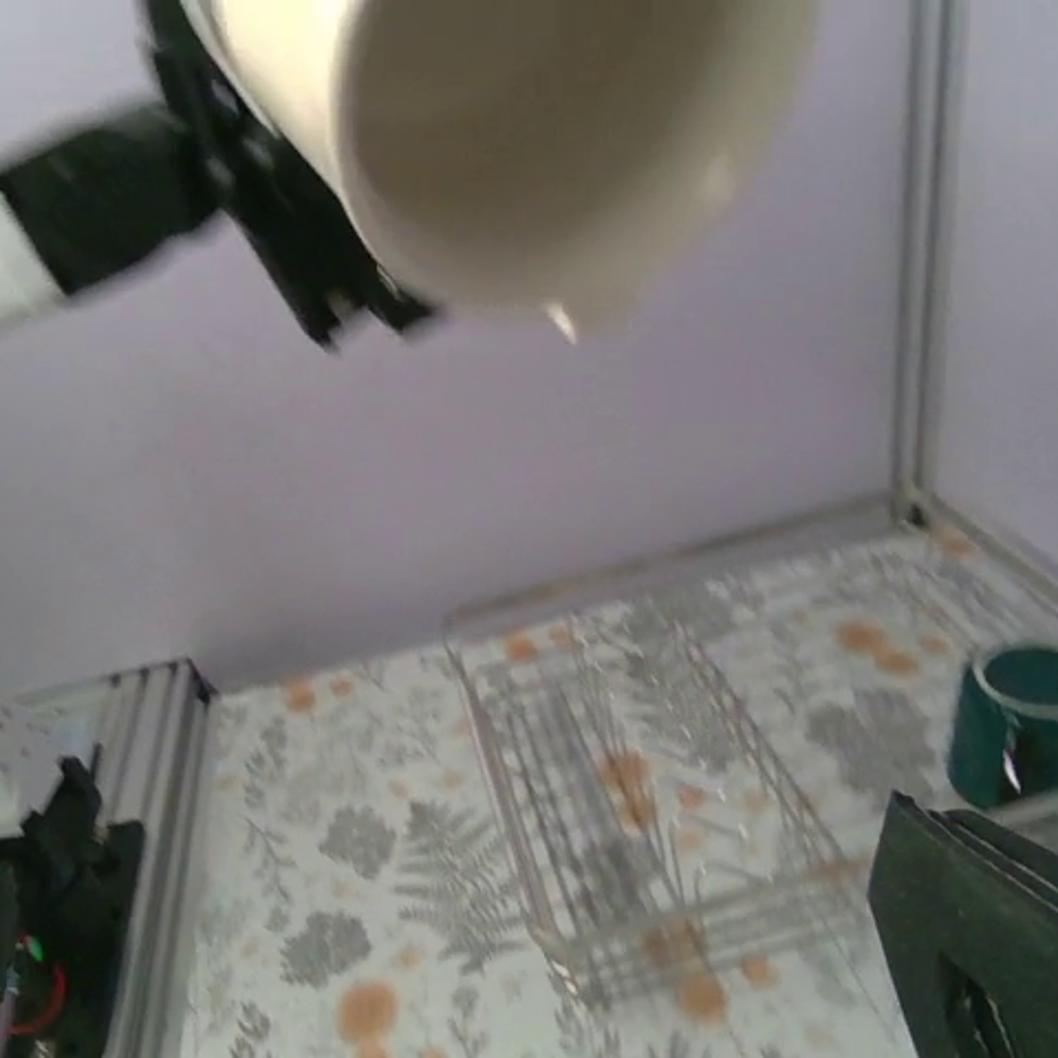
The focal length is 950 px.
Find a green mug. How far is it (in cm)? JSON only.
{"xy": [1039, 695], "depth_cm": 54.9}
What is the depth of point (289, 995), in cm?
61.4
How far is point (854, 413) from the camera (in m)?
0.880
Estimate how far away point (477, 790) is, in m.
0.729
